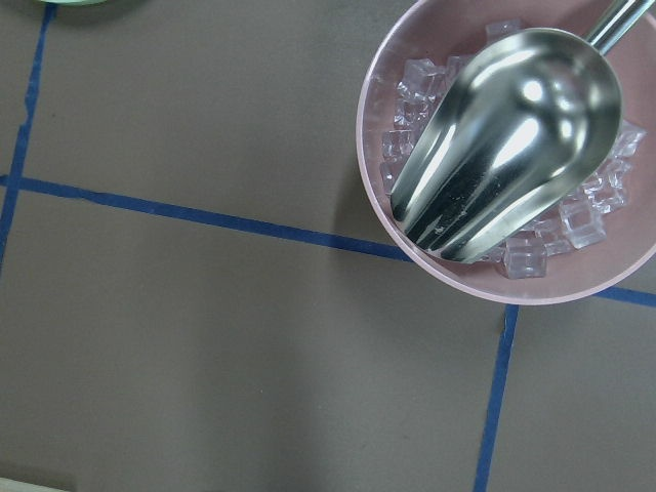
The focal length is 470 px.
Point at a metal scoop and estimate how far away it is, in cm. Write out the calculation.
Location: (527, 120)
Opposite edges: (472, 60), (588, 176)
Size in the image = √((588 - 472)² + (176 - 60)²) = 164 px
Real size ≈ 9.7 cm
Depth = focal length × real size / size in the image = 470 × 9.7 / 164 = 27.8 cm
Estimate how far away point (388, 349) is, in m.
0.370
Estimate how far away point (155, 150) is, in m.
0.373
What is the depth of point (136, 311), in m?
0.372
